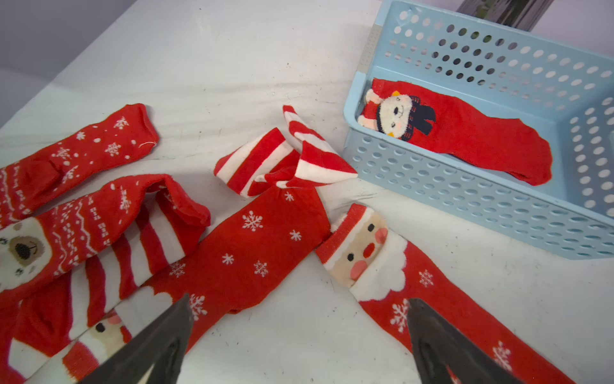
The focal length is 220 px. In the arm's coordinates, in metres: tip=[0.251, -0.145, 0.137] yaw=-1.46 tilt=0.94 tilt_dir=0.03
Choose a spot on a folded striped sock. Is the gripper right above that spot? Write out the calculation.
Folded striped sock: at (286, 160)
Going straight down, the gripper lands at: (290, 308)
Offset right in the image ~ -0.009 m
Offset up in the image ~ 0.139 m
Image right, in the arm's axes = (cos(yaw), sin(yaw)) = (cos(-1.46), sin(-1.46)) = (0.111, -0.994)
Image up, in the arm's axes = (-sin(yaw), cos(yaw)) = (0.994, 0.111)
Move = offset right * image right + offset up * image up = -0.009 * (0.111, -0.994) + 0.139 * (0.994, 0.111) = (0.137, 0.024) m
Target = tip + move = (0.251, -0.145) + (0.137, 0.024) = (0.388, -0.121) m
Distance to move = sqrt(0.137**2 + 0.024**2) = 0.139 m
Lined up (within 0.02 m)? 0.139 >= 0.02, so no
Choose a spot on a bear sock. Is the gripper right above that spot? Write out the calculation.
Bear sock: at (68, 223)
Going straight down, the gripper lands at: (290, 308)
Offset right in the image ~ -0.205 m
Offset up in the image ~ 0.065 m
Image right, in the arm's axes = (cos(yaw), sin(yaw)) = (cos(-1.46), sin(-1.46)) = (0.111, -0.994)
Image up, in the arm's axes = (-sin(yaw), cos(yaw)) = (0.994, 0.111)
Move = offset right * image right + offset up * image up = -0.205 * (0.111, -0.994) + 0.065 * (0.994, 0.111) = (0.042, 0.211) m
Target = tip + move = (0.251, -0.145) + (0.042, 0.211) = (0.293, 0.066) m
Distance to move = sqrt(0.042**2 + 0.211**2) = 0.215 m
Lined up (within 0.02 m)? 0.215 >= 0.02, so no
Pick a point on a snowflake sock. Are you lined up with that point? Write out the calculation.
Snowflake sock: at (93, 146)
Going straight down, the gripper lands at: (290, 308)
Offset right in the image ~ -0.225 m
Offset up in the image ~ 0.153 m
Image right, in the arm's axes = (cos(yaw), sin(yaw)) = (cos(-1.46), sin(-1.46)) = (0.111, -0.994)
Image up, in the arm's axes = (-sin(yaw), cos(yaw)) = (0.994, 0.111)
Move = offset right * image right + offset up * image up = -0.225 * (0.111, -0.994) + 0.153 * (0.994, 0.111) = (0.127, 0.241) m
Target = tip + move = (0.251, -0.145) + (0.127, 0.241) = (0.378, 0.096) m
Distance to move = sqrt(0.127**2 + 0.241**2) = 0.272 m
Lined up (within 0.02 m)? 0.272 >= 0.02, so no
